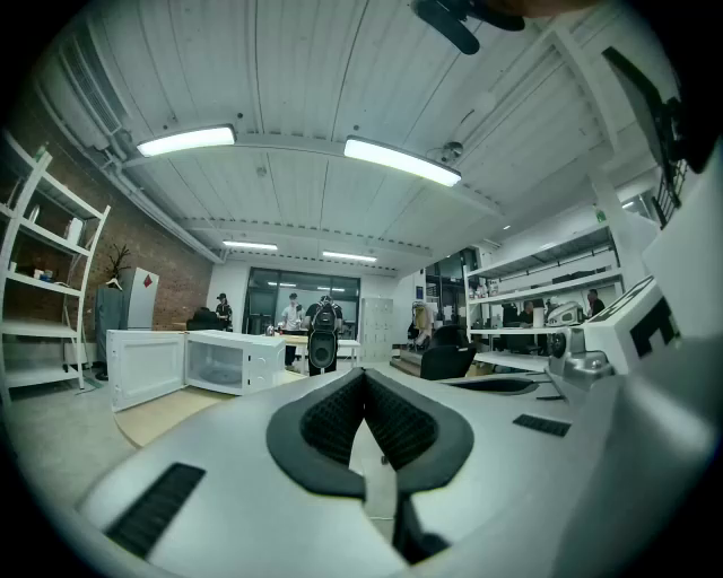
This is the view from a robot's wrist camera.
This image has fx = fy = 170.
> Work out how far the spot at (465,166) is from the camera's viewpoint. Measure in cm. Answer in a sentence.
The range from the camera to the spot at (465,166) is 160.4 cm.
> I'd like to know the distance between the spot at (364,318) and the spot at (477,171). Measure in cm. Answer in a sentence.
A straight line from the spot at (364,318) to the spot at (477,171) would be 408.5 cm long.
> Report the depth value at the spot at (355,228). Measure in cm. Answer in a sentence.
From where the picture was taken, the spot at (355,228) is about 323.9 cm away.
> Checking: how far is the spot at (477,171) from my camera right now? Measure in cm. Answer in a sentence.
The camera is separated from the spot at (477,171) by 163.1 cm.
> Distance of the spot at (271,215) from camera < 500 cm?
Yes.
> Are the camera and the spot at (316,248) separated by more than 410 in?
No.
